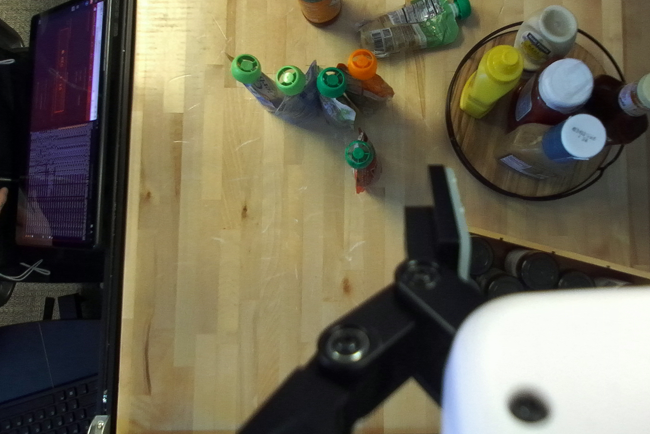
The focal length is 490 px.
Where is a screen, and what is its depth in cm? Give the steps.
Pixel: (65, 117)
Endpoints: (56, 243), (67, 5)
Size in pixels = √((67 − 56)² + (243 − 5)²) = 238 px
Real size ≈ 35.1 cm
Distance = focal length × real size / size in pixels = 490 × 35.1 / 238 = 72.3 cm
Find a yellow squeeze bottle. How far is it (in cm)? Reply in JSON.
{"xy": [489, 84], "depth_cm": 55.5}
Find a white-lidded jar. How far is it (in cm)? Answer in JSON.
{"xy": [536, 41], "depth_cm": 55.6}
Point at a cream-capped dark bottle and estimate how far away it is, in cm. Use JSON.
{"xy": [649, 92], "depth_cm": 45.7}
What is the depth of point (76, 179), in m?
0.680
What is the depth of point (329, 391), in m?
0.095
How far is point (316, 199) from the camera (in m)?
0.678
